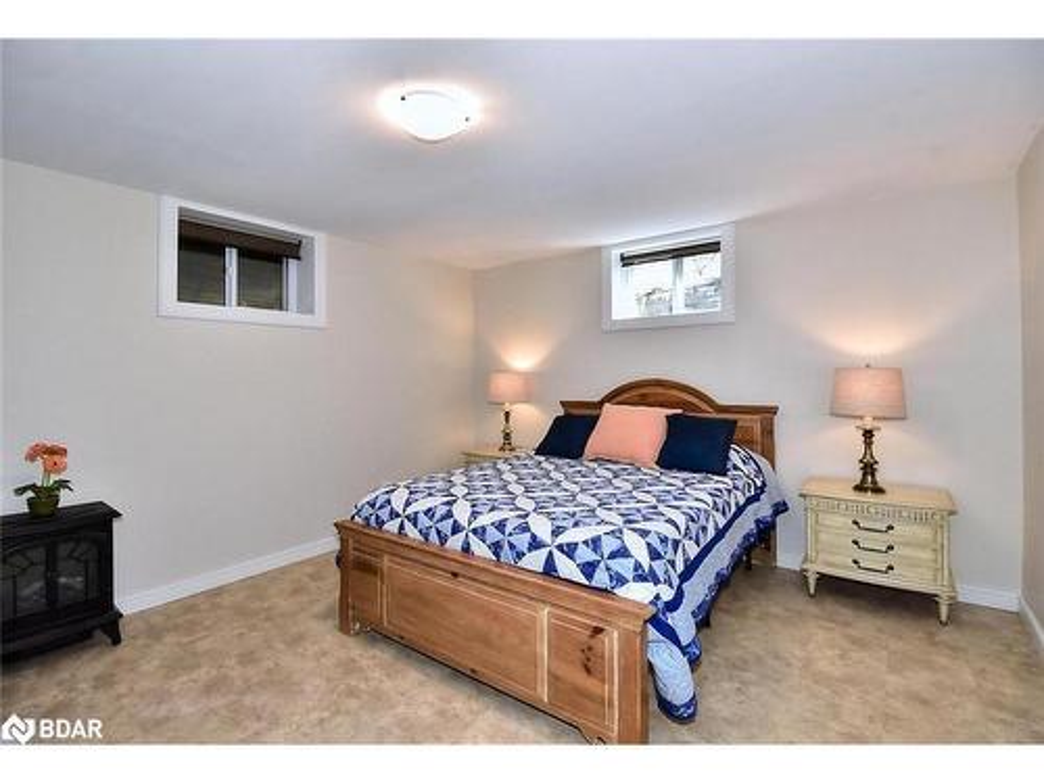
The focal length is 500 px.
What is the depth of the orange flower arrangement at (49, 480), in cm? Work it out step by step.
Opposite edges: (43, 441), (43, 516)
True span ≈ 34.5 cm
Apparent span = 516 - 441 = 75 px
Distance from the camera = focal length · true span / apparent span = 500 · 34.5 / 75 = 230.0 cm
